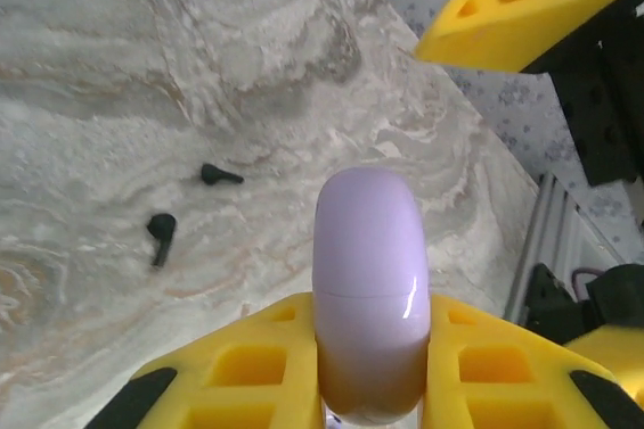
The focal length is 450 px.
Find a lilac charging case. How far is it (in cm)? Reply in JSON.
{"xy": [371, 270], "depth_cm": 6.9}
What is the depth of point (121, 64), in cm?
31.0
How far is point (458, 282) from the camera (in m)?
0.43
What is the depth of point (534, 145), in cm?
71.1
